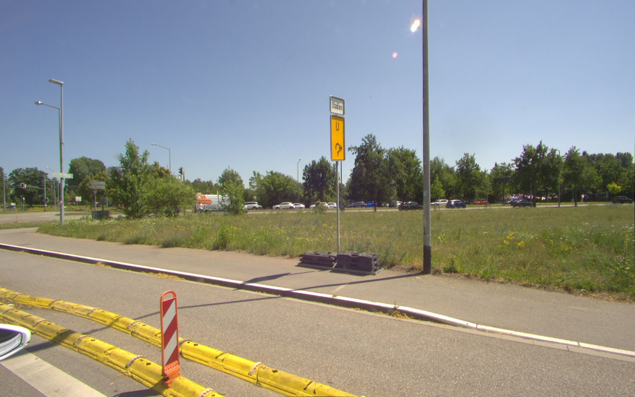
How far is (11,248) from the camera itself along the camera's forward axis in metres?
12.1

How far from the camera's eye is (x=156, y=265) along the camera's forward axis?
309 inches

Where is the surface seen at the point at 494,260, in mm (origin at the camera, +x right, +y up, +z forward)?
(3660, -1114, 6718)

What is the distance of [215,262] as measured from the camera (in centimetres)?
798

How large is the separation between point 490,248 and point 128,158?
958 inches

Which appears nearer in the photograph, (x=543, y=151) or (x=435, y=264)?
(x=435, y=264)

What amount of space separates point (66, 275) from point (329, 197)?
70270mm

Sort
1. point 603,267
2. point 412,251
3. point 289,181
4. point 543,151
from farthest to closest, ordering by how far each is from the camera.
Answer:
point 289,181 > point 543,151 > point 412,251 > point 603,267

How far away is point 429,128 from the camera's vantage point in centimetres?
637

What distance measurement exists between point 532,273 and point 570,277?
1.77ft

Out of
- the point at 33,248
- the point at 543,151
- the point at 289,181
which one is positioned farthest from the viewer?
the point at 289,181

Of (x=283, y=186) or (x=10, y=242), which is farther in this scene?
(x=283, y=186)

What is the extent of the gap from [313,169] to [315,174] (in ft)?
3.81

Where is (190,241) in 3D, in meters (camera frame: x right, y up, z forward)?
(-4.40, -1.22, 11.26)

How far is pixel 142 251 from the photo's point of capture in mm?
9843

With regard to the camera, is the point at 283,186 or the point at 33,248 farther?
the point at 283,186

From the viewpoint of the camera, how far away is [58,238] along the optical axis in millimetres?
14117

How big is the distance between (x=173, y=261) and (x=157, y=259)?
2.07ft

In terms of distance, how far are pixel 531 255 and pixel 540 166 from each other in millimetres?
56059

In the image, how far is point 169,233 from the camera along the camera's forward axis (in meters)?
10.8

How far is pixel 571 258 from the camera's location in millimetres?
7656

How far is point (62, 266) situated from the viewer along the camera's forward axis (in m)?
8.35

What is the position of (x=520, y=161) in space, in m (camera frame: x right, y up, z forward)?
(34.75, 7.07, 55.78)
